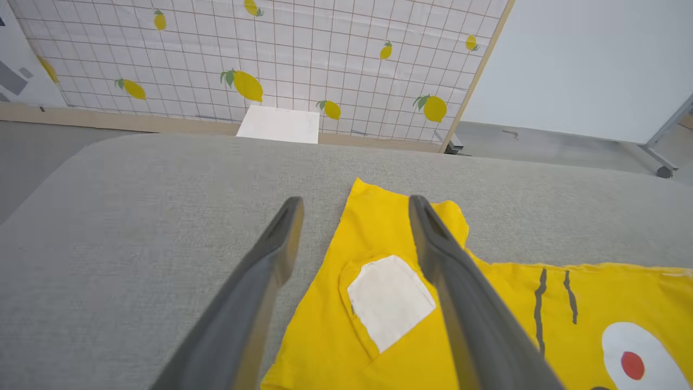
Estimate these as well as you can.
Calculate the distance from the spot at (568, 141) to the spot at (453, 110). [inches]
I'd say 33.7 in.
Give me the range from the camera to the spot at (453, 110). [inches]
34.2 in or so.
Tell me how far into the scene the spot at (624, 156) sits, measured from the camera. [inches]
49.5 in, roughly.
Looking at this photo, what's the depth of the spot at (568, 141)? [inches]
The depth is 50.2 in.
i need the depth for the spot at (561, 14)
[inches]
31.7 in or so.
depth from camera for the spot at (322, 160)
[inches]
13.4 in or so.
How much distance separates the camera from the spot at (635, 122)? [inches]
Approximately 45.0 in.
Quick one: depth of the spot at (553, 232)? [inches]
It's about 11.7 in away.
